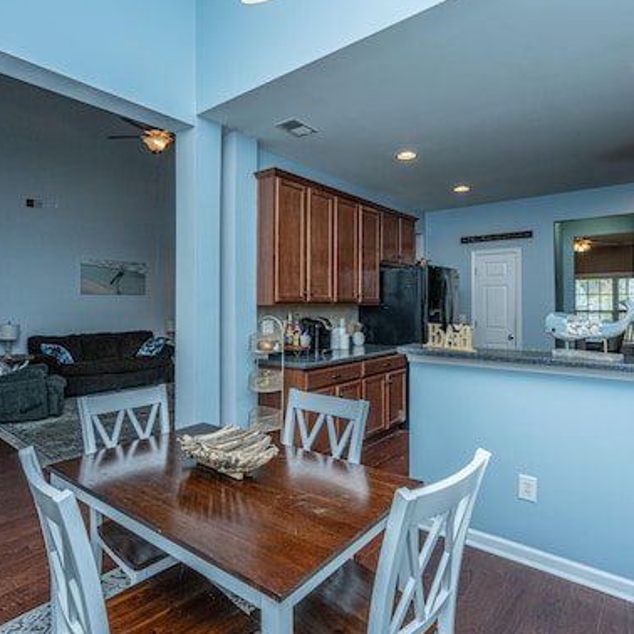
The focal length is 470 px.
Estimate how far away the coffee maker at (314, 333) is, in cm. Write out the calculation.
Opposite edges: (316, 317), (316, 354)
Physical size ≈ 35.7 cm
Apparent size = 354 − 317 = 37 px
Depth = focal length × physical size ÷ apparent size = 470 × 35.7 ÷ 37 = 453.5 cm
